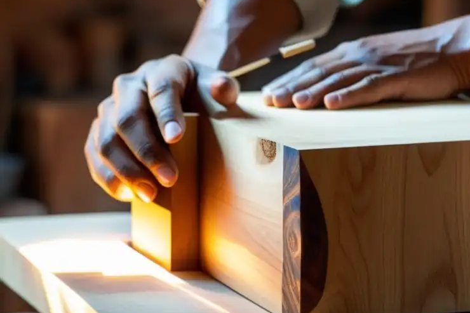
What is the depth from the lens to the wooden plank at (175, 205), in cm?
148.8
